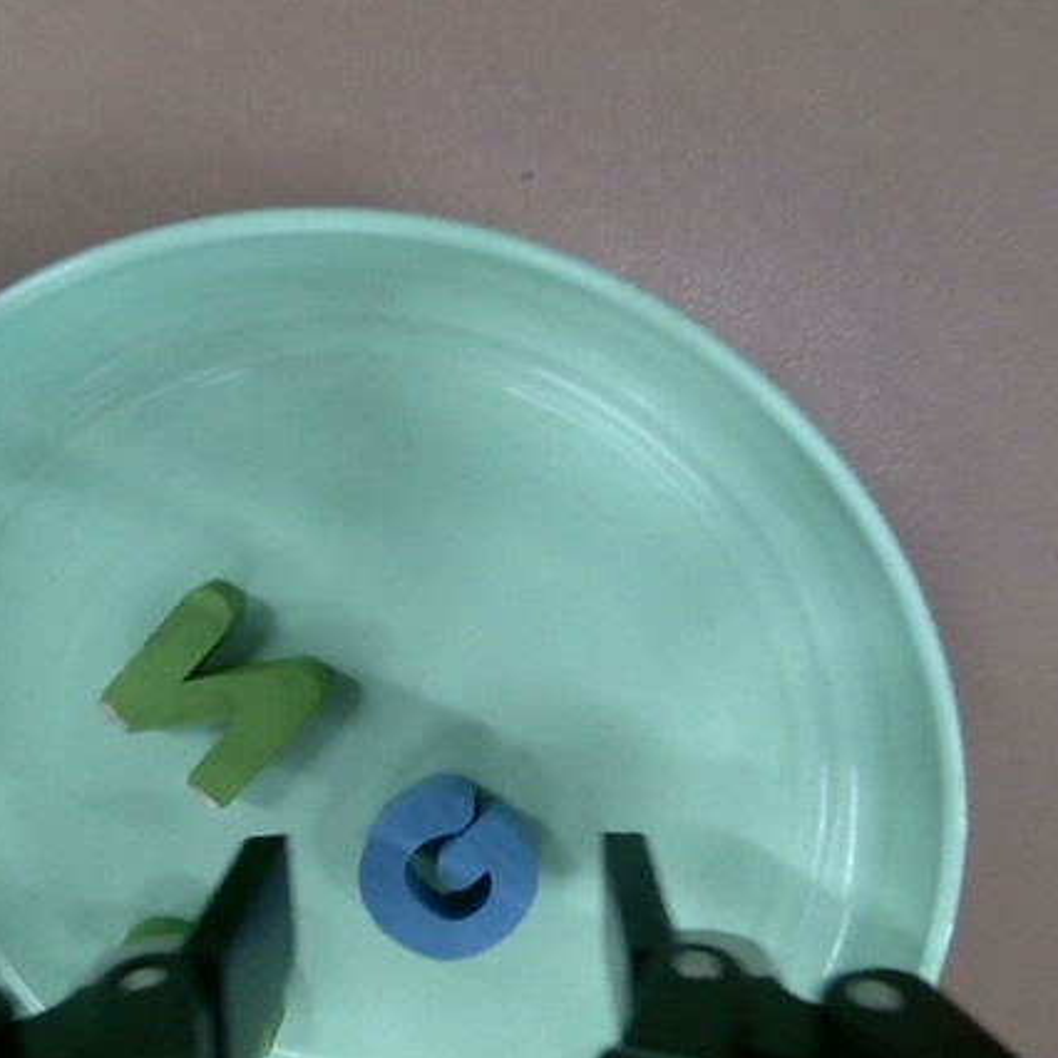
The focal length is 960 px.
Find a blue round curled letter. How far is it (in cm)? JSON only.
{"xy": [448, 868], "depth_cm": 16.9}
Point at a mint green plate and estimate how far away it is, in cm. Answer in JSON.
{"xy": [604, 589], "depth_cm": 16.7}
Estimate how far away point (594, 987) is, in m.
0.180
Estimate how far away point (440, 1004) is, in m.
0.181
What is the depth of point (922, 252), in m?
0.160
